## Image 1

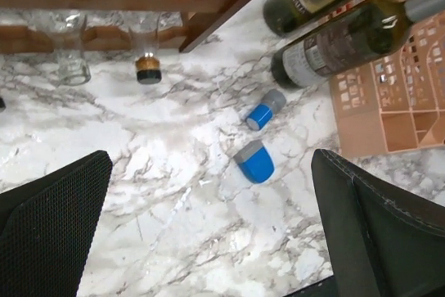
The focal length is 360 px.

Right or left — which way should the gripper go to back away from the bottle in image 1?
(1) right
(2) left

2

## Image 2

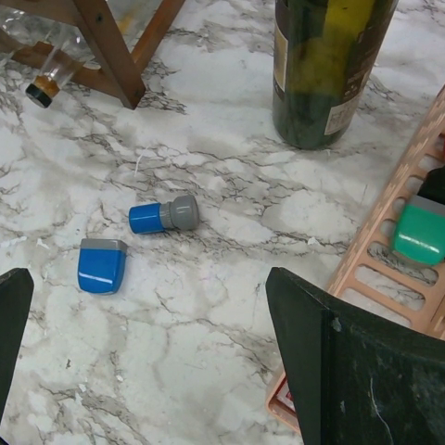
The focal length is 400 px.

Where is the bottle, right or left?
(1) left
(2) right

2

